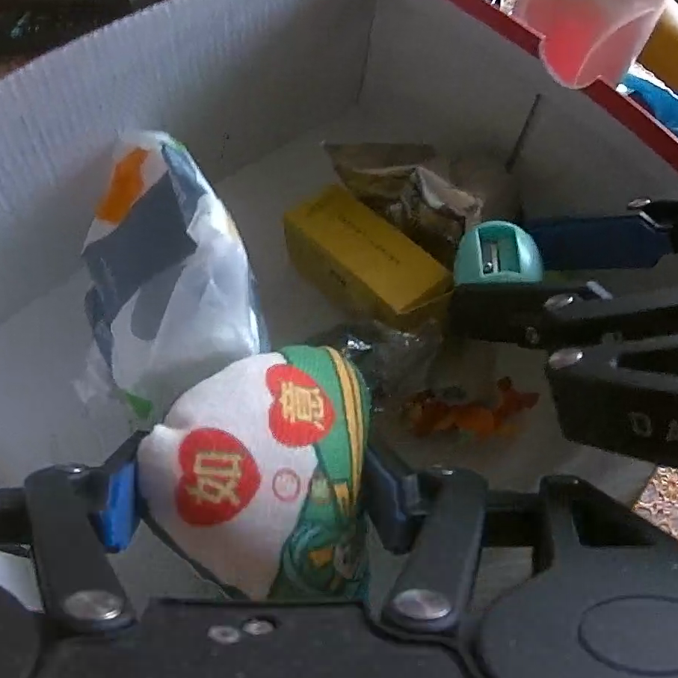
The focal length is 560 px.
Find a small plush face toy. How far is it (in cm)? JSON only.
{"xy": [253, 464], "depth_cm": 11.8}
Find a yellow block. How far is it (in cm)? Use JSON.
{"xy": [353, 255], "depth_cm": 21.4}
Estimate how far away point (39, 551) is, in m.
0.070
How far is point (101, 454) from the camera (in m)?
0.212
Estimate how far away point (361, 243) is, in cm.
21.7
